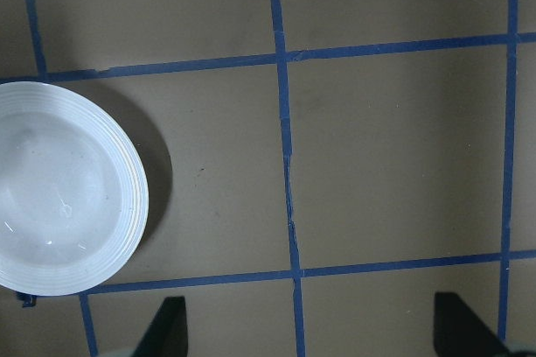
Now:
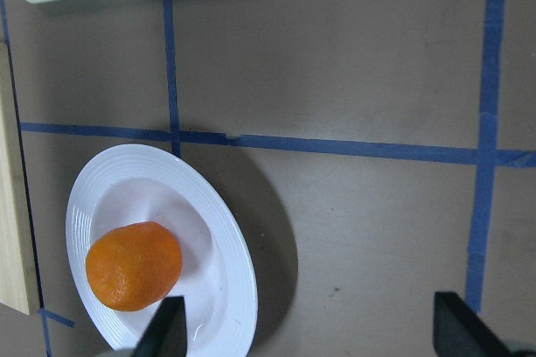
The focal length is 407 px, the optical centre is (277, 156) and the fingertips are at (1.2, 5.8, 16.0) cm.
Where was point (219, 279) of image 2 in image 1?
[103, 191]
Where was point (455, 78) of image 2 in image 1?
[257, 11]
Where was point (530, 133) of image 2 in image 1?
[301, 40]
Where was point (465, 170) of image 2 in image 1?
[271, 67]
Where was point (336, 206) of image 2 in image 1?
[193, 108]
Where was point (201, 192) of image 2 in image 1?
[85, 110]
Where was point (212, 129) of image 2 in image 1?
[82, 66]
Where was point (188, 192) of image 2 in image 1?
[73, 114]
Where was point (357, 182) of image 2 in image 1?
[205, 88]
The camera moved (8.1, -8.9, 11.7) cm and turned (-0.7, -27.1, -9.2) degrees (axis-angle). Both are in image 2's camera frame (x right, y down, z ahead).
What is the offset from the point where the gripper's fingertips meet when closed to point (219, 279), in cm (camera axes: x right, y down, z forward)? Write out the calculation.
Same point in image 1: (103, 191)
Lens distortion: small
Corrected for the turn = (103, 191) rotated by (0.7, 27.1, 9.2) degrees = (302, 172)
Shift in y = 172 − 279 = -107 px
Pixels from centre = 172 − 156 = 16 px
Depth = (focal length × move down − pixels from centre × move ahead) / shift = (407 × (-8.9) − 16 × 11.7) / (-107) = (-3622.3 − 187.2) / (-107) = -3809.5 / (-107) = 35.6 cm
Right of the camera = (x − centre x) × depth / focal length = (219 − 277) × 35.6 / 407 = -5.1 cm
Down from the camera = (y − centre y) × depth / focal length = (279 − 156) × 35.6 / 407 = 10.8 cm
From the fingertips = (right, down, depth) − fingertips = (-5.1, 10.8, 35.6) − (1.2, 5.8, 16.0) = (-6.3, 5.0, 19.6) cm
If I closed now, would that point be between the fingertips? no
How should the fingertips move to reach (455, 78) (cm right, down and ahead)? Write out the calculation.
Same point in image 1: (257, 11)
Lens distortion: small
Corrected for the turn = (257, 11) rotated by (0.7, 27.1, 9.2) degrees = (489, 4)
Shift in y = 4 − 78 = -74 px
Pixels from centre = 4 − 156 = -152 px
Depth = (focal length × move down − pixels from centre × move ahead) / shift = (407 × (-8.9) − (-152) × 11.7) / (-74) = (-3622.3 − (-1778.4)) / (-74) = -1843.9 / (-74) = 24.9 cm
Right of the camera = (x − centre x) × depth / focal length = (455 − 277) × 24.9 / 407 = 10.9 cm
Down from the camera = (y − centre y) × depth / focal length = (78 − 156) × 24.9 / 407 = -4.8 cm
From the fingertips = (right, down, depth) − fingertips = (10.9, -4.8, 24.9) − (1.2, 5.8, 16.0) = (9.7, -10.6, 8.9) cm
If I closed now, would that point be between the fingertips? no
